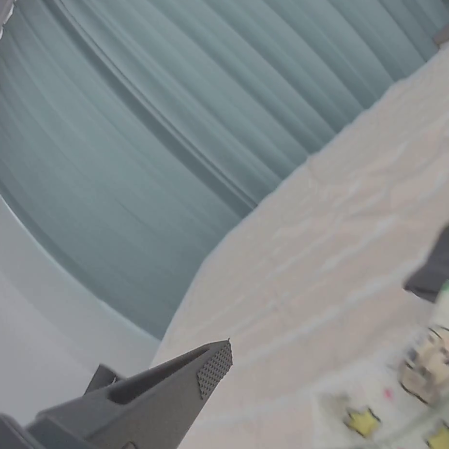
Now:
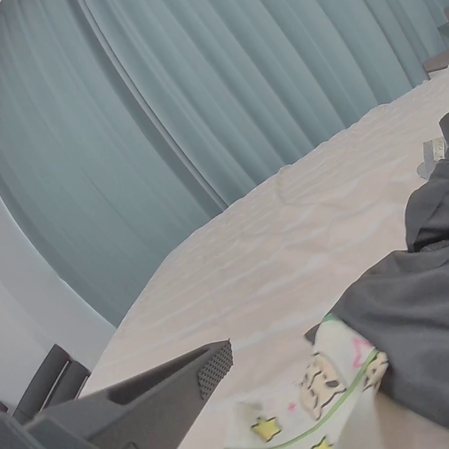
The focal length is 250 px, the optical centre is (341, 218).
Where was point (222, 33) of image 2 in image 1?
[228, 34]
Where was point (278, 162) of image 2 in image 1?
[303, 154]
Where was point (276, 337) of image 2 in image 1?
[360, 306]
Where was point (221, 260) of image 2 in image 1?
[266, 251]
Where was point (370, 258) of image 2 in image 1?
[448, 206]
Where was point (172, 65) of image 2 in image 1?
[182, 73]
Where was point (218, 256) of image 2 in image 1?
[262, 247]
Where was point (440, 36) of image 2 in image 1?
[445, 7]
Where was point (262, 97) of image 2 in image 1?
[278, 91]
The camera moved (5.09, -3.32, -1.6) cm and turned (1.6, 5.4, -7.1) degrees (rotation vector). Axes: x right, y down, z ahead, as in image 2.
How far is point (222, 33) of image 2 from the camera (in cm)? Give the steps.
Same point in image 1: (228, 34)
Lens distortion: too large to triangulate
Estimated depth: about 94.4 cm
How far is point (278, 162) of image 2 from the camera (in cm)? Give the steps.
Same point in image 1: (303, 154)
Lens distortion: small
With the camera's turn undone = (303, 154) rotated by (-1.6, -5.4, 7.1) degrees = (287, 155)
Disparity in x = 287 - 278 = 9 px, too small to triangulate
Estimated depth: about 125.3 cm
